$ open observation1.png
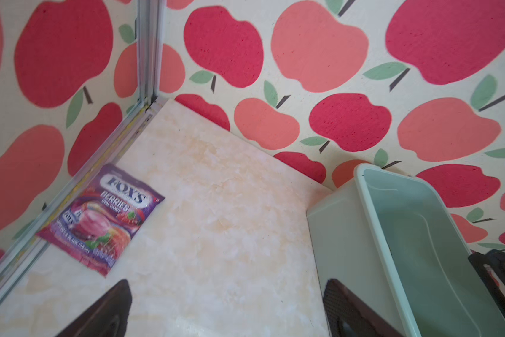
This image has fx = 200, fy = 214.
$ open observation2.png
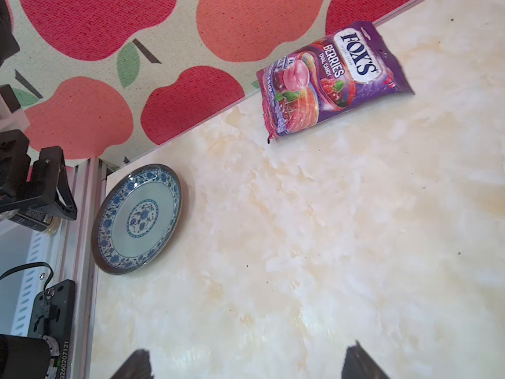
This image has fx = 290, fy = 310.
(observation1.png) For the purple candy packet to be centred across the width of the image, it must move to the right.
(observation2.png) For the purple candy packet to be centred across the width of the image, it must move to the left.
